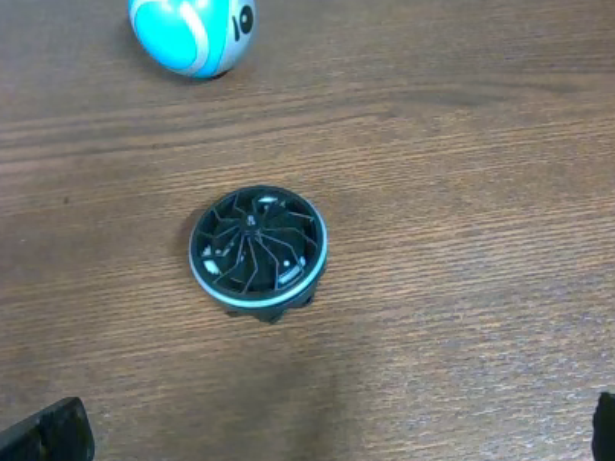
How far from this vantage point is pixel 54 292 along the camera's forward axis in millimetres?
208

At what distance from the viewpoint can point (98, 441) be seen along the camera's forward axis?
176 mm

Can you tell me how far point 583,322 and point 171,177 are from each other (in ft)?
0.62

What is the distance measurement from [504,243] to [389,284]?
0.176ft

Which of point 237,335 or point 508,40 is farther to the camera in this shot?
point 508,40

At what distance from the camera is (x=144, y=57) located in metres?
0.28

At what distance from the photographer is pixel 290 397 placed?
18.0cm

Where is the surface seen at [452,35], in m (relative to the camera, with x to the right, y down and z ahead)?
(0.082, -0.110, 0.278)

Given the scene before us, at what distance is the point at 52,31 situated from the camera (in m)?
0.30

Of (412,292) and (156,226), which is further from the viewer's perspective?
(156,226)

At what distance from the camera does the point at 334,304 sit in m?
0.20

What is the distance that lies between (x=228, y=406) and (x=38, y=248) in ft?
0.37

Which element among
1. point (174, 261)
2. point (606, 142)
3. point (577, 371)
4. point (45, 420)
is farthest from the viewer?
point (606, 142)

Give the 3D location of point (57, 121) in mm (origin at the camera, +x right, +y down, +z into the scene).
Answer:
(-128, -56, 259)

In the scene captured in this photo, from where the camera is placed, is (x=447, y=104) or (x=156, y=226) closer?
(x=156, y=226)

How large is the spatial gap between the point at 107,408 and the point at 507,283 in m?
0.16

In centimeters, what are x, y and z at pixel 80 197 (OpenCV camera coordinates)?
(-10.5, -1.5, 23.3)

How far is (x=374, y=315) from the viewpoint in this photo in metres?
0.19

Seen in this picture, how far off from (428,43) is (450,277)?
145 millimetres

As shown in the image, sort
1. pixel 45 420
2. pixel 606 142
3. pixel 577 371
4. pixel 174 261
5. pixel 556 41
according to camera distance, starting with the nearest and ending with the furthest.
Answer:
1. pixel 45 420
2. pixel 577 371
3. pixel 174 261
4. pixel 606 142
5. pixel 556 41

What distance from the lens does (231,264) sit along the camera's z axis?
18.5 cm

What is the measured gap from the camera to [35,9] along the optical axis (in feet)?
1.01

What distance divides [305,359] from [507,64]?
7.55 inches
